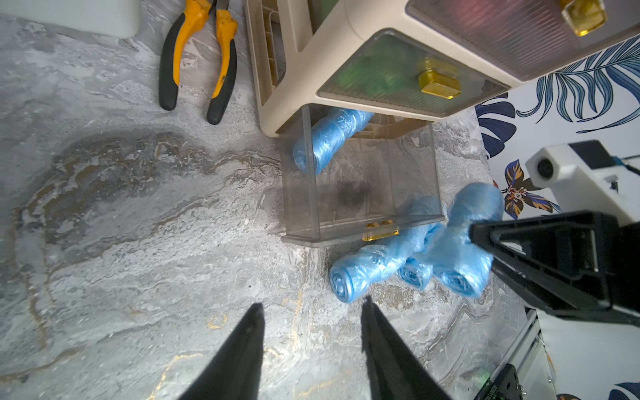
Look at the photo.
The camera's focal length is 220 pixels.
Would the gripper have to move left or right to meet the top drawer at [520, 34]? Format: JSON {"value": "right"}
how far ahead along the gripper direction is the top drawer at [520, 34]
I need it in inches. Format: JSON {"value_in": 3.5}
